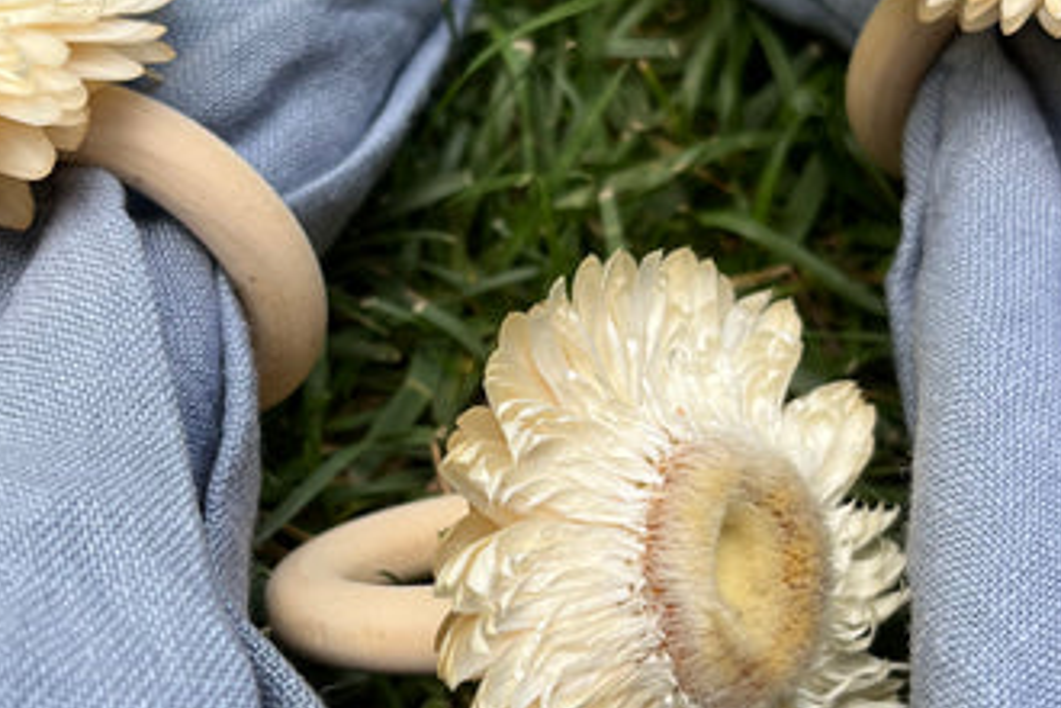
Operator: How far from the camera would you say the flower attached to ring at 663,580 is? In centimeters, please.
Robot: The camera is 24.4cm from the flower attached to ring at 663,580.
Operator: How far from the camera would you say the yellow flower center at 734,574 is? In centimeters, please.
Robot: The camera is 24.8cm from the yellow flower center at 734,574.
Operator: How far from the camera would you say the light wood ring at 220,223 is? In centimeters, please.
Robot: The camera is 26.6cm from the light wood ring at 220,223.
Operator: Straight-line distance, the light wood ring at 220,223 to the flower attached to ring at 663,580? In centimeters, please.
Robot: It comes to 5.7cm.
